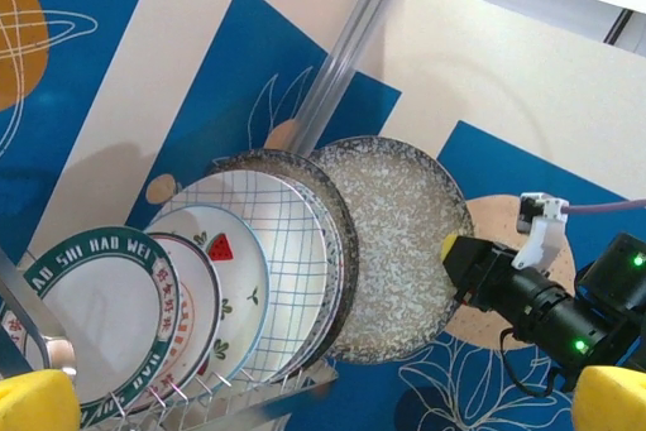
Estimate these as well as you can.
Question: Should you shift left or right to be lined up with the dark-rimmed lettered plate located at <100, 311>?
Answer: Left

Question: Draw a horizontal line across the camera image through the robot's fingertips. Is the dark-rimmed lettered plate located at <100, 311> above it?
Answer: Yes

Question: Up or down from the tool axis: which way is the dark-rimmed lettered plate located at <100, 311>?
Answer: Down

